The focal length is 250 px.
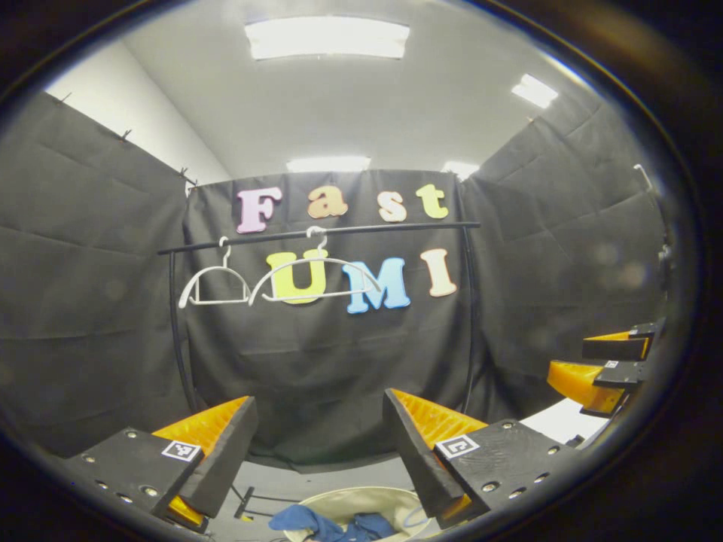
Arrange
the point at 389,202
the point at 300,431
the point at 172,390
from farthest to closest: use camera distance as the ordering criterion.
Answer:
the point at 389,202 > the point at 300,431 > the point at 172,390

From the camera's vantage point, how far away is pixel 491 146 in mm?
2421

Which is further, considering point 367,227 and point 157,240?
point 157,240

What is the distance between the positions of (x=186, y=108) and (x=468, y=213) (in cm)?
277.7

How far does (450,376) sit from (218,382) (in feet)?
4.46

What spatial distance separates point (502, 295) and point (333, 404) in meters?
1.16

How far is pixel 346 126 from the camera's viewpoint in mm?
2239

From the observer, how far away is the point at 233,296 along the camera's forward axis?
45.94 inches

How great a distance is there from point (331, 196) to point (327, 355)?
1.05m

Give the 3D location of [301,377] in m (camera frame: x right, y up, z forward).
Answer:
(-0.293, -0.639, 1.122)

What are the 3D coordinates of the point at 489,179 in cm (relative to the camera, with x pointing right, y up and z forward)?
(95.4, 72.5, 143.4)

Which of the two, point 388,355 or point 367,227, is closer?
point 367,227

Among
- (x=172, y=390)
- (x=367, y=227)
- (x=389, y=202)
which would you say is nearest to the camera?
(x=367, y=227)

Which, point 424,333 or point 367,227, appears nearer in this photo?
point 367,227

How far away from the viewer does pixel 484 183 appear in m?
1.45

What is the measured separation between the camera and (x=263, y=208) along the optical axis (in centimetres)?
132.8

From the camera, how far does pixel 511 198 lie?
1.36m

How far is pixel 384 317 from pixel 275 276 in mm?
638

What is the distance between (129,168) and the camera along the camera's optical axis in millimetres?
693

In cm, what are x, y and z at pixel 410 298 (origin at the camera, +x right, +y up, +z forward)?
(28.0, -17.2, 132.2)

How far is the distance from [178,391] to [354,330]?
1066mm

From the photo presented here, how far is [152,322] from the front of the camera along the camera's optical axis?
83.1cm

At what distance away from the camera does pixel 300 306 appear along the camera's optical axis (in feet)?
3.95
